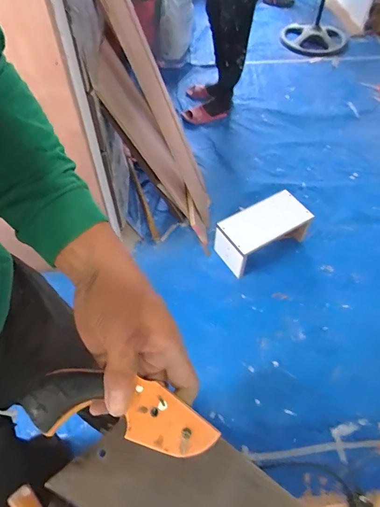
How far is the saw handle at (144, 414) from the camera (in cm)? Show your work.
Edge pixels: (20, 403), (221, 434)
Real size ≈ 17.3 cm
Size in the image = sqrt((221 - 20)^2 + (434 - 403)^2) = 203 px
Focal length ≈ 360 px
Distance = focal length * real size / size in the image = 360 * 17.3 / 203 = 30.7 cm
